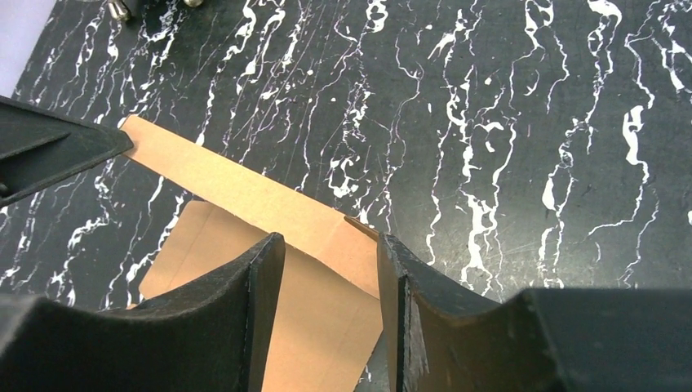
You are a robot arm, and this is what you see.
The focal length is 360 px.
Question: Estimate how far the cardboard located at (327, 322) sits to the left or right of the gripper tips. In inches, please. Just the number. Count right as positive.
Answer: -0.3

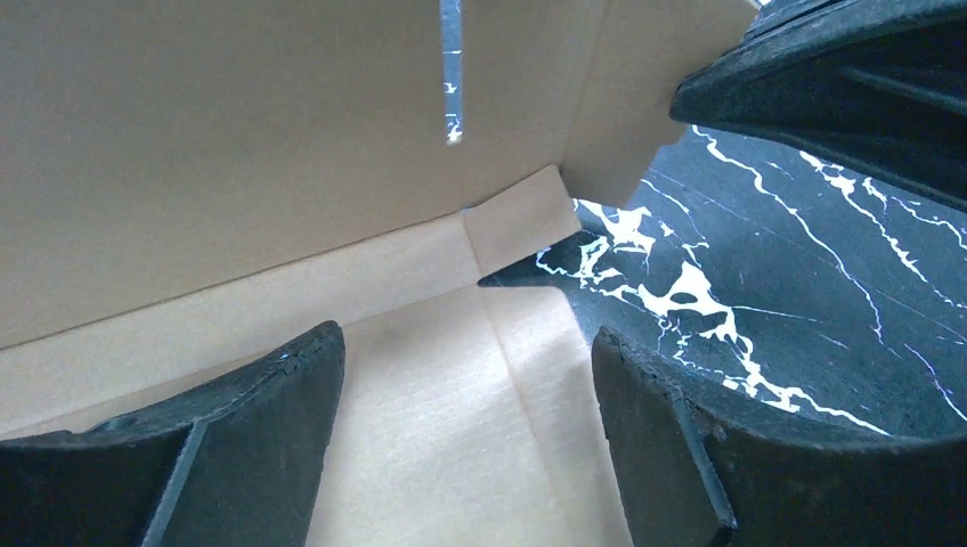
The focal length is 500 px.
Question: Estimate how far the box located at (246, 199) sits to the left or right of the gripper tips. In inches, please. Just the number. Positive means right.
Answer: -2.4

